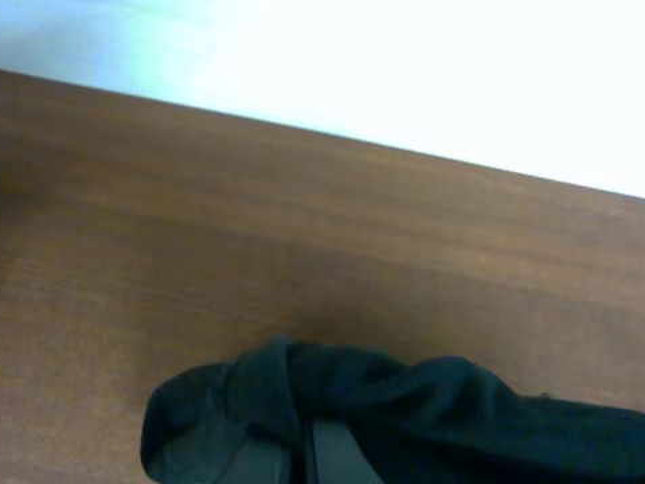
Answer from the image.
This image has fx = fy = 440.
<question>The point at (168, 272): more than 92 cm from the lens or not? (yes/no)</question>
<answer>no</answer>
<question>Report the point-to-point distance between the point at (593, 49) and the point at (57, 225).</question>
<answer>A straight line from the point at (593, 49) to the point at (57, 225) would be 51.4 cm long.</answer>
<question>Quick one: depth of the point at (140, 229)?</question>
<answer>Looking through the camera, the point at (140, 229) is about 42.4 cm away.</answer>
<question>Is the camera closer to the point at (593, 49) than to the point at (427, 90)? (yes/no)</question>
<answer>yes</answer>
<question>How do the point at (344, 135) and the point at (57, 225) compare, which is closer to the camera?</question>
<answer>Looking at the point at (344, 135) and the point at (57, 225), what sits nearer the lens is the point at (57, 225).</answer>
